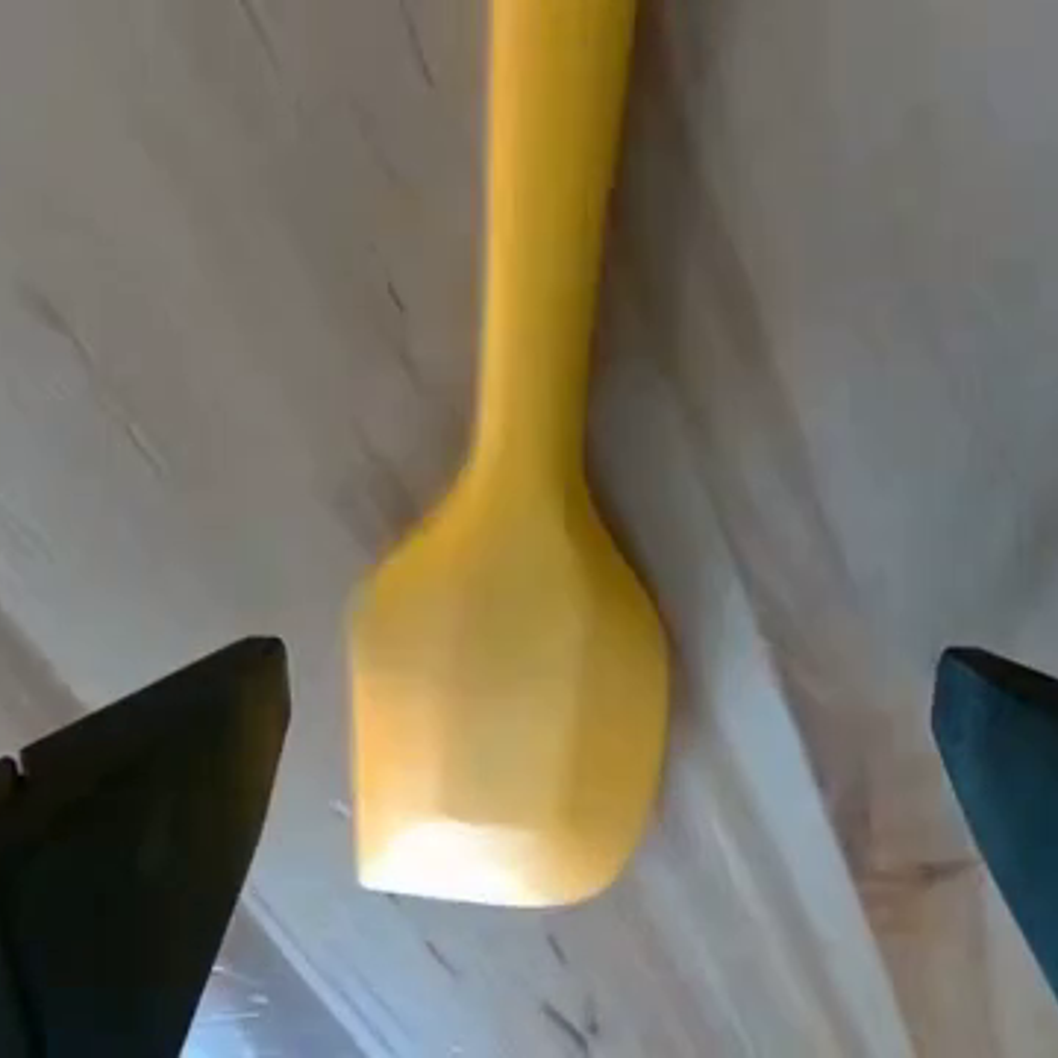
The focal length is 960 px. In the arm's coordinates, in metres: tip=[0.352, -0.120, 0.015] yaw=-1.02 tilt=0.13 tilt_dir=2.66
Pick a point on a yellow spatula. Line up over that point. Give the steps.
Yellow spatula: pixel (515, 706)
Spot straight below the gripper: (612, 695)
Offset right in the picture: about -0.012 m
Offset up in the picture: about -0.002 m
Picture right, in the arm's axes = (cos(yaw), sin(yaw)) = (cos(-1.02), sin(-1.02)) = (0.523, -0.852)
Picture up, in the arm's axes = (-sin(yaw), cos(yaw)) = (0.852, 0.523)
Move = offset right * picture right + offset up * picture up = -0.012 * (0.523, -0.852) + (-0.002) * (0.852, 0.523) = (-0.008, 0.009) m
New position = tip + move = (0.352, -0.120) + (-0.008, 0.009) = (0.344, -0.111) m
Distance to move = sqrt((-0.008)^2 + 0.009^2) = 0.012 m
Lined up to begin with (within 0.02 m)? 0.012 < 0.02, so yes
